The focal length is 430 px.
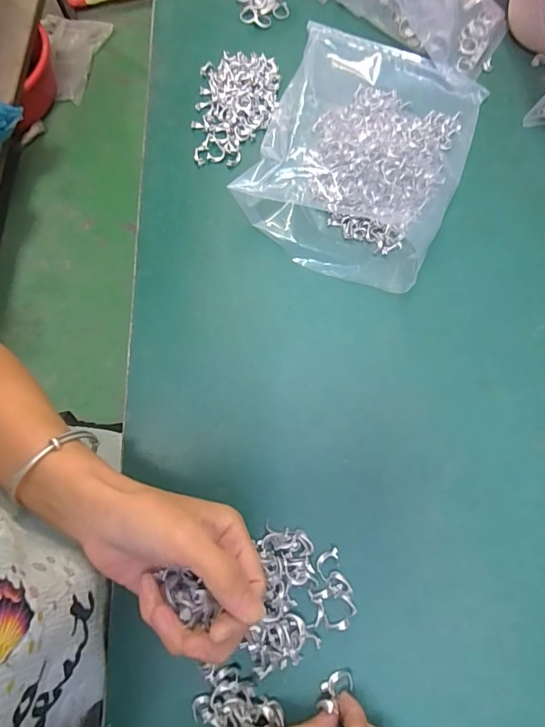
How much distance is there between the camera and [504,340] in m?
0.395

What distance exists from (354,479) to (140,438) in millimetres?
176

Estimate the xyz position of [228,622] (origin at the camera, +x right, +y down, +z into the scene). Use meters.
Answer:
(-0.022, 0.127, 0.237)

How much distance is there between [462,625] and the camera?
1.120ft

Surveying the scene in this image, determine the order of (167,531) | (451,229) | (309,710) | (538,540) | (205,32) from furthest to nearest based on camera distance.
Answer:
1. (205,32)
2. (451,229)
3. (538,540)
4. (309,710)
5. (167,531)

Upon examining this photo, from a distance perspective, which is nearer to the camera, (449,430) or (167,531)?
(167,531)

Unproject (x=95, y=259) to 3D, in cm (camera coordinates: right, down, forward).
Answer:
(-50.3, -30.7, 119.9)

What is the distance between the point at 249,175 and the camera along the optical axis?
369 millimetres

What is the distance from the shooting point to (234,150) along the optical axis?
0.434 meters

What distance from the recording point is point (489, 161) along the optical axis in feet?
1.447

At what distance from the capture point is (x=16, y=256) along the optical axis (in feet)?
3.973

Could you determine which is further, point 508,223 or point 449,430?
point 508,223

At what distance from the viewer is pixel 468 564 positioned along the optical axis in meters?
0.351

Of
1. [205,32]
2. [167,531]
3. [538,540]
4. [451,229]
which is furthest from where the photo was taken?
[205,32]

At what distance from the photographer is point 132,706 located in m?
0.322

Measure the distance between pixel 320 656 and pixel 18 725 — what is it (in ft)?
0.635

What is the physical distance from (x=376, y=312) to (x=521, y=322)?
135mm

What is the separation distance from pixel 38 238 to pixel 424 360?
3.965 ft

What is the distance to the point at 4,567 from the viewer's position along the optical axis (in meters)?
0.200

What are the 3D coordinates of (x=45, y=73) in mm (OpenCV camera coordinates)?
(-717, -925, 1255)

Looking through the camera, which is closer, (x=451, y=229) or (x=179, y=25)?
(x=451, y=229)

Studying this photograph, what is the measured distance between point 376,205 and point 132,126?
1.091 metres

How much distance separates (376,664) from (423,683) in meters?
0.033
